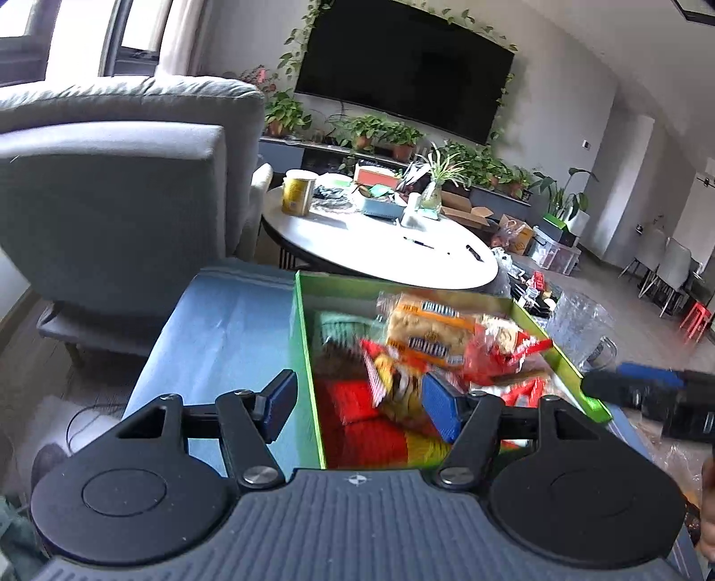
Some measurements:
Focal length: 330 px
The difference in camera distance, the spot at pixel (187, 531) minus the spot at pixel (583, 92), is -219cm.
